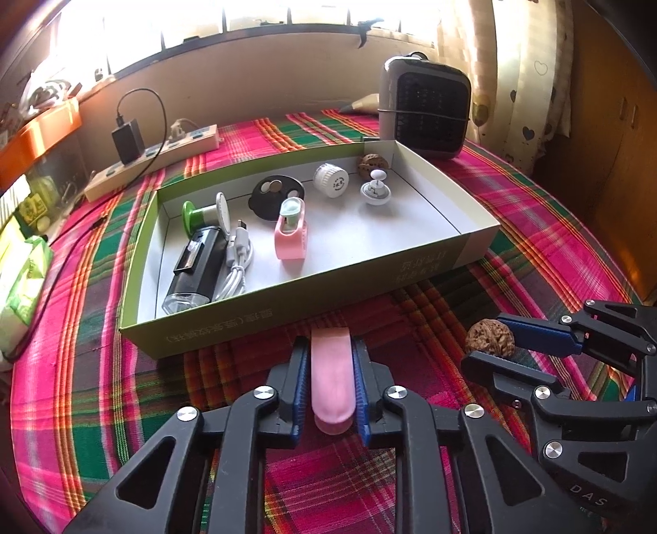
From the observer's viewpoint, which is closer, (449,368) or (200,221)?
(449,368)

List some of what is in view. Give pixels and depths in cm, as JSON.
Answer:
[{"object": "brown walnut", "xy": [491, 339], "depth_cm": 10.6}, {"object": "power strip", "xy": [166, 155], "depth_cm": 28.9}, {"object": "green box", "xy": [288, 316], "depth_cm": 13.0}, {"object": "grey fan heater", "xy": [425, 107], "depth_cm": 22.8}]

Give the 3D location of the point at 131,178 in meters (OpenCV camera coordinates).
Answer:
(-0.306, -0.156, 0.282)

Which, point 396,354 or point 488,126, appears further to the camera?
point 488,126

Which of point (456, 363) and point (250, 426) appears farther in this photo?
point (456, 363)

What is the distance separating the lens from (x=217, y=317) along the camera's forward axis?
4.33 inches

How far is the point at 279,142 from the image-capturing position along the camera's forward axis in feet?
1.057

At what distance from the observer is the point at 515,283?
0.156 m

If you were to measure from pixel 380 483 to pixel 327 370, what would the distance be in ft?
0.200

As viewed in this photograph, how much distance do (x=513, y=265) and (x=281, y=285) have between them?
182mm

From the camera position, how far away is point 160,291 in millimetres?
148

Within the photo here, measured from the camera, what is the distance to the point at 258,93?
1.409 ft

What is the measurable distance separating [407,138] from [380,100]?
57 mm

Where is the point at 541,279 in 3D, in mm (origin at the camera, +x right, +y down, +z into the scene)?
(181, 0, 158)

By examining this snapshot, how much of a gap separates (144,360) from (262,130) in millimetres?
397

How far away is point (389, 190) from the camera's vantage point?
22.3cm

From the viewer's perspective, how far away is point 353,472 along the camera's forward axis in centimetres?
8.8

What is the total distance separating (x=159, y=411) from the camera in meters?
0.101
